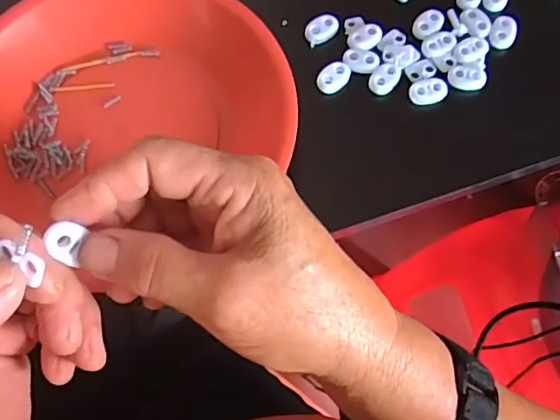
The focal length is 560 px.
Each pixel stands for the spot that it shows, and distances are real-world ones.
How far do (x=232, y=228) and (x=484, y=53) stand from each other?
0.225 metres

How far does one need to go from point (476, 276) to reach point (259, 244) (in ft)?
1.540

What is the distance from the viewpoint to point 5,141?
32.6 cm

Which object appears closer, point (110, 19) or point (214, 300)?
point (214, 300)

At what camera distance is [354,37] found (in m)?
0.350

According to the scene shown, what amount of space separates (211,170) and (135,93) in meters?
0.159

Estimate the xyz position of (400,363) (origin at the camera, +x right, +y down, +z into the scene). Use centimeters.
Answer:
(4.7, 6.1, 21.8)

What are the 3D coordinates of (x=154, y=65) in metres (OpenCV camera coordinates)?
(-0.078, -0.090, 0.348)

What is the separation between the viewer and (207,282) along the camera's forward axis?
0.632 ft

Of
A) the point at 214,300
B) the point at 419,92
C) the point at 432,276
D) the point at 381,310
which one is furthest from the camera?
the point at 432,276

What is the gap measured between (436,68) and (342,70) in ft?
0.191

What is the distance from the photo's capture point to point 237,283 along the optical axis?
0.191 metres

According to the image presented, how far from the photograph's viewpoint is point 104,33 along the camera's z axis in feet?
1.145

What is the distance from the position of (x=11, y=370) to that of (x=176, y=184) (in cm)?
10.8

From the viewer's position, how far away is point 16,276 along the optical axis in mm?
179

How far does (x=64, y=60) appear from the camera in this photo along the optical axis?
34.6 cm

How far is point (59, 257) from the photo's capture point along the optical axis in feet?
0.677

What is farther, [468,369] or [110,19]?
[110,19]

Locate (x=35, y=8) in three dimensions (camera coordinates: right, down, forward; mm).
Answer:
(-144, -119, 328)

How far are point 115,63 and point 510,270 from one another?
0.440 m

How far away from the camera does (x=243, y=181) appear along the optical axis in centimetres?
20.3

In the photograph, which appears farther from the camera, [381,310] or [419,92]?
[419,92]

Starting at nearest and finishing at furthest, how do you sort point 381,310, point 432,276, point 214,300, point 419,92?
point 214,300
point 381,310
point 419,92
point 432,276
